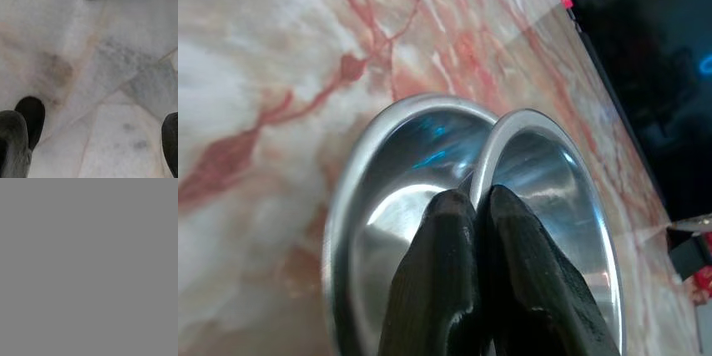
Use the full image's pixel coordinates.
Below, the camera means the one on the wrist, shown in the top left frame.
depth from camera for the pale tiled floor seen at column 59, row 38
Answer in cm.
64.8 cm
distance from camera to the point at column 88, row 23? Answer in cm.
65.5 cm
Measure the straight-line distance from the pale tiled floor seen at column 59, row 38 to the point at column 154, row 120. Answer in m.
0.283 m
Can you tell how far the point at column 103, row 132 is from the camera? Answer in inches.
26.6 in
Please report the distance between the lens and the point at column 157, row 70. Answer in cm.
68.3 cm
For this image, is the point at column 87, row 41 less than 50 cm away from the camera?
no
